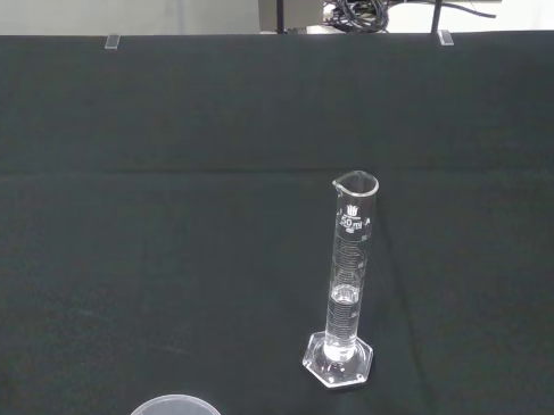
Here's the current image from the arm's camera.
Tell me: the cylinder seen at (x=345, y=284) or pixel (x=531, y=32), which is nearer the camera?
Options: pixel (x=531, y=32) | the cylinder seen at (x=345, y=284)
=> the cylinder seen at (x=345, y=284)
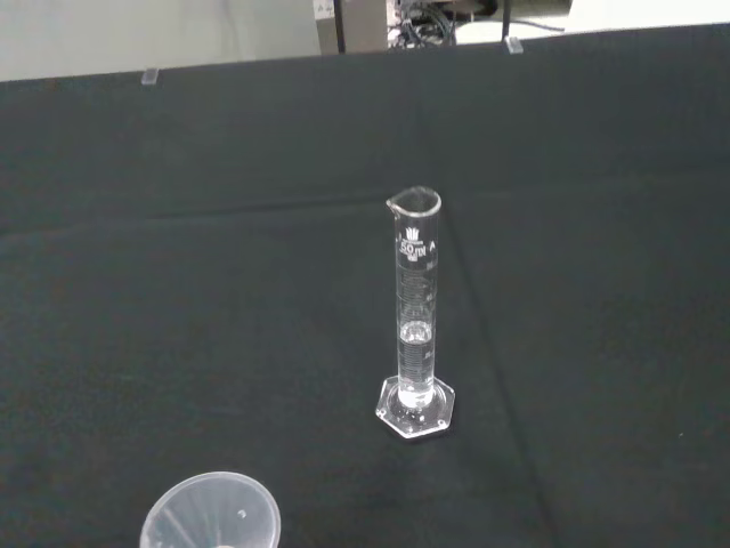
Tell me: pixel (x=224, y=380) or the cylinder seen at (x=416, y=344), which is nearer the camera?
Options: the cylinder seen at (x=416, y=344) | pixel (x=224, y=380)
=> the cylinder seen at (x=416, y=344)
